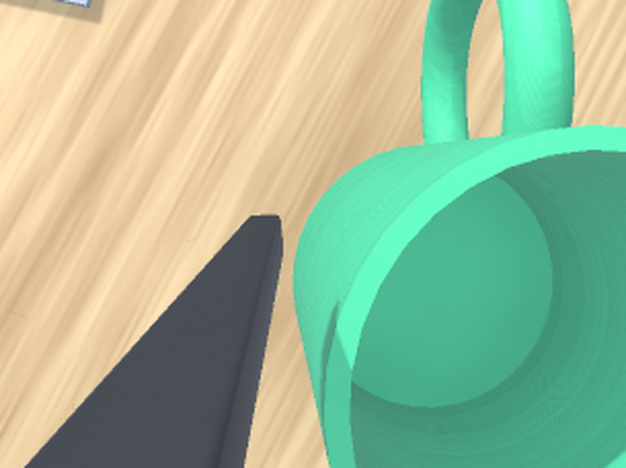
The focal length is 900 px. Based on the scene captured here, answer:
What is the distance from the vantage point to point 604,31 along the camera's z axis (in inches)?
8.69

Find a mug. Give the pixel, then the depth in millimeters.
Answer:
(553, 327), 215 millimeters

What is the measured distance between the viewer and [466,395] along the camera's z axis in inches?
8.74

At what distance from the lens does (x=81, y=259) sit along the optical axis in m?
0.218

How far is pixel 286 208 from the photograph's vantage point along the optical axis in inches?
8.66
